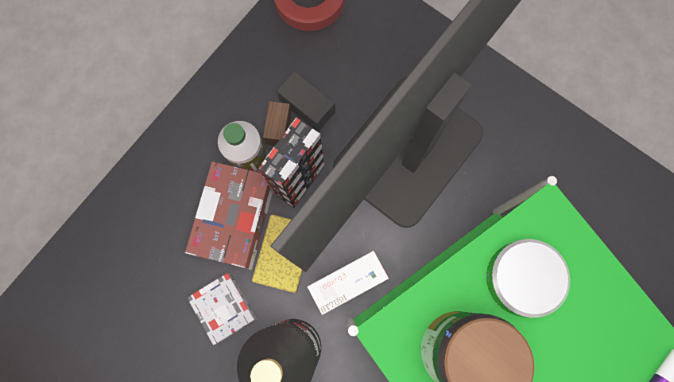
the box seen at [230, 216] or the monitor seen at [390, 134] in front - the monitor
distance from camera to the block seen at [276, 122] - 871 millimetres
the spot at [660, 362] distance from viewpoint - 607 millimetres
the spot at [389, 270] depth (from camera) - 867 millimetres
